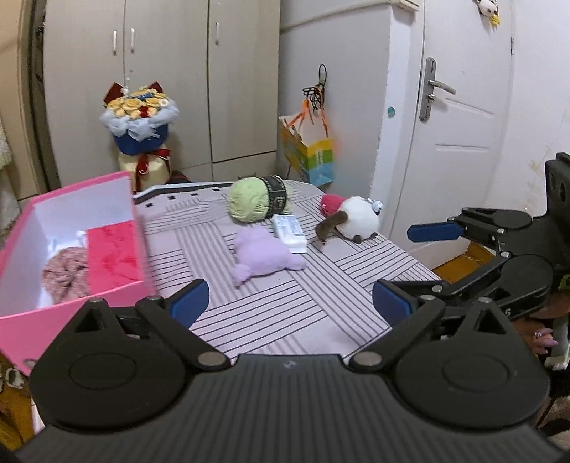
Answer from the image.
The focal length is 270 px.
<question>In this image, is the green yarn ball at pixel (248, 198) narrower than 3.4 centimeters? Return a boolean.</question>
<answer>False</answer>
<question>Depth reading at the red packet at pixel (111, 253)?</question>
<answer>31.6 centimeters.</answer>
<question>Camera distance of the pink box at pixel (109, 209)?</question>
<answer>39.2 centimeters.</answer>
